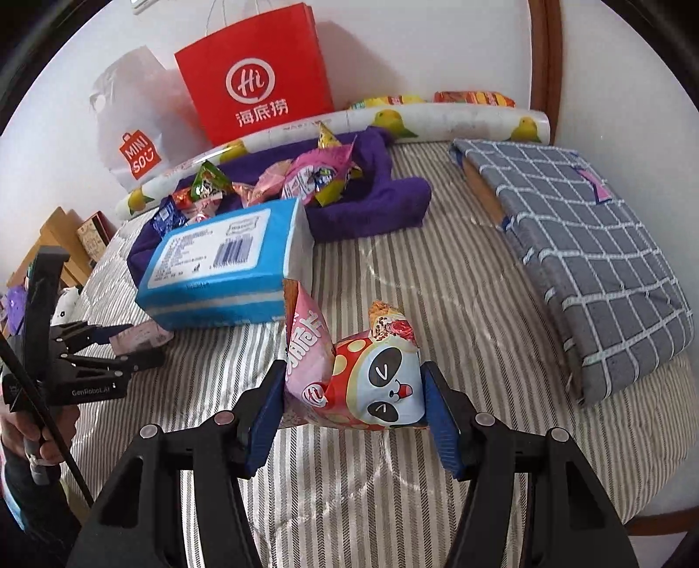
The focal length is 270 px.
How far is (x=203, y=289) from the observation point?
17.4 centimetres

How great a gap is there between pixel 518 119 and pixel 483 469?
1.622ft

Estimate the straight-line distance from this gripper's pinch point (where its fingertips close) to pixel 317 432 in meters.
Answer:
0.06

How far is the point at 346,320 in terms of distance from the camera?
204 mm

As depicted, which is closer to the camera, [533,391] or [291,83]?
[533,391]

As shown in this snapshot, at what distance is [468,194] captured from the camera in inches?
11.02

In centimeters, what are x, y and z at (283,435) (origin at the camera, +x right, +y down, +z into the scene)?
(-4.7, 9.2, 15.7)

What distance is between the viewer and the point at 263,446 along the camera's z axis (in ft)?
0.24

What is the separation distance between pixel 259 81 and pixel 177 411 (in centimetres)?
45.9

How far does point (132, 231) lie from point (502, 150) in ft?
2.13

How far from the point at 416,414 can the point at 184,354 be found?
0.21 m

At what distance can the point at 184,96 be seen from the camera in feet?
1.08

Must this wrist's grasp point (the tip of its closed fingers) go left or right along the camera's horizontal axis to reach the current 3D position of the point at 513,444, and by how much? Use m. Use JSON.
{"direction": "right", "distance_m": 0.044}

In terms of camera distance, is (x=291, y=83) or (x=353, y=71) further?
(x=353, y=71)

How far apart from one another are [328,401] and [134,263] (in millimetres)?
320

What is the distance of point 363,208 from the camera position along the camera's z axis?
22.8 cm

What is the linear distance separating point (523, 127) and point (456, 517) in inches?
20.49

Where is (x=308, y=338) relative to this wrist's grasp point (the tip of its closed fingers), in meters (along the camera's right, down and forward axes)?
(-0.020, -0.020, -0.022)

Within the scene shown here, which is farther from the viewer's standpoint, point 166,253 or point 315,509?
point 166,253

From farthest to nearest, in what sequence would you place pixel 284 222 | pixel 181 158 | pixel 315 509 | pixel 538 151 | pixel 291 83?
pixel 181 158
pixel 291 83
pixel 538 151
pixel 284 222
pixel 315 509

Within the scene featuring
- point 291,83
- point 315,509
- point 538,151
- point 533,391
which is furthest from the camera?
point 291,83

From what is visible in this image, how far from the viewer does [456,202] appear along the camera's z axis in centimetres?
27.4

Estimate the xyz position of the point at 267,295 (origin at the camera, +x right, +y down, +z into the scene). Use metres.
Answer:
(-0.061, -0.001, 0.180)

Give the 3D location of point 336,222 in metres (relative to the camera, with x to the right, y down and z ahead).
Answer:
(-0.017, -0.068, 0.236)

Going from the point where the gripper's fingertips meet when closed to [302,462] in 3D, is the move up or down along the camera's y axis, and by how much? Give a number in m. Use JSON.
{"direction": "down", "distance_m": 0.068}

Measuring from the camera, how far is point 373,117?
33.6 cm

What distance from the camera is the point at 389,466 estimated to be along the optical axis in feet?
0.45
